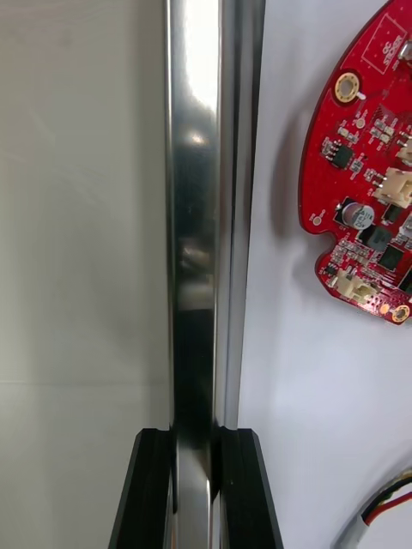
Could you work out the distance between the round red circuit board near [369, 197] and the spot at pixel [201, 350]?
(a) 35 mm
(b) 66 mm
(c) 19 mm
b

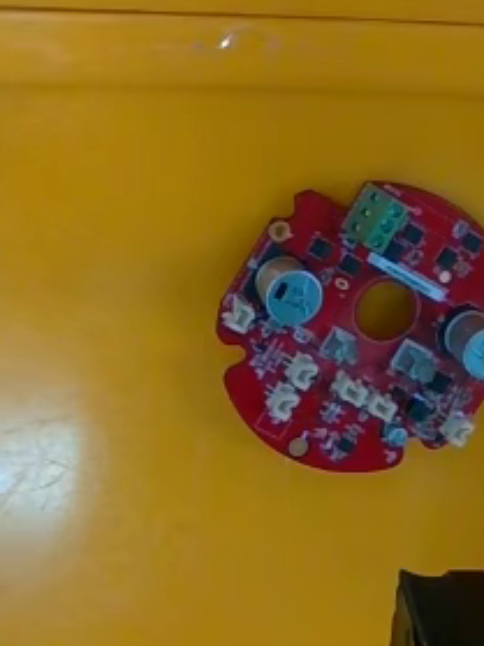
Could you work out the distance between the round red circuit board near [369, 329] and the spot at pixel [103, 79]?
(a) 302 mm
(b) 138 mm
b

